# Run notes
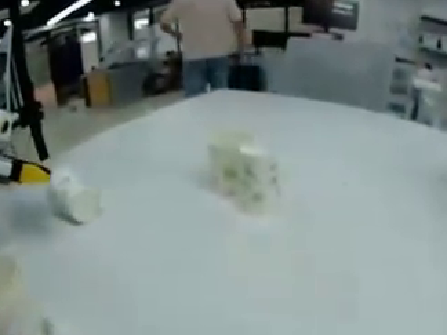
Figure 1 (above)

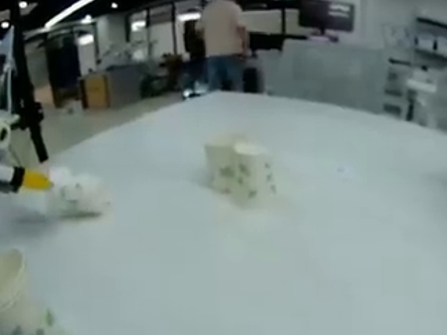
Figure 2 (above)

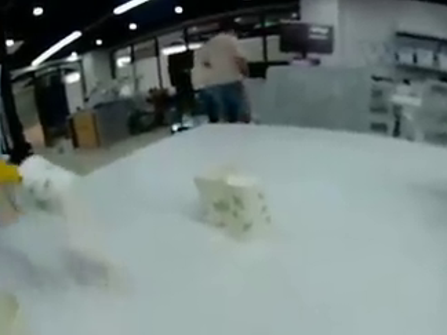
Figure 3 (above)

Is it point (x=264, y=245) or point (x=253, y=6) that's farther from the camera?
point (x=253, y=6)

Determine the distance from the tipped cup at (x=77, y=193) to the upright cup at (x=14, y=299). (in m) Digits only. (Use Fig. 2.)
0.25

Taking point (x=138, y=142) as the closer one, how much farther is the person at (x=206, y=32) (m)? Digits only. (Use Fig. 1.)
1.42

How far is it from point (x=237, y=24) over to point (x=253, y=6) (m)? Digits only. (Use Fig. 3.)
0.70

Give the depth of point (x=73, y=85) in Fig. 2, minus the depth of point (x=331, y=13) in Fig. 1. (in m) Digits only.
3.35

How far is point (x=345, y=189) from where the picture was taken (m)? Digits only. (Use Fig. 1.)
0.44

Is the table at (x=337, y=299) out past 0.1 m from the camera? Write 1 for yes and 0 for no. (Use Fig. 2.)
1

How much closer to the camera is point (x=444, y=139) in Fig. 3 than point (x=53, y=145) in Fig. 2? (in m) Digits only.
2.06

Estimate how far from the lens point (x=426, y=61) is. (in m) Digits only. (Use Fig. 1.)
3.68

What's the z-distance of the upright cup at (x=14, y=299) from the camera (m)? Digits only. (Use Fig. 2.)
0.16

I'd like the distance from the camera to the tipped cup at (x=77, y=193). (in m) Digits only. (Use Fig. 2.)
0.40

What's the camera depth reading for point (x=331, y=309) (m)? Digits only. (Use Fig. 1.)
0.24

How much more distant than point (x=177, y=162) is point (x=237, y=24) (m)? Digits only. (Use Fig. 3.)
4.98

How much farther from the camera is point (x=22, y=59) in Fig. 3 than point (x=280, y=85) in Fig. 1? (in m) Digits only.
4.09

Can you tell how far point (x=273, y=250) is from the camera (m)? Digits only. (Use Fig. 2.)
0.32

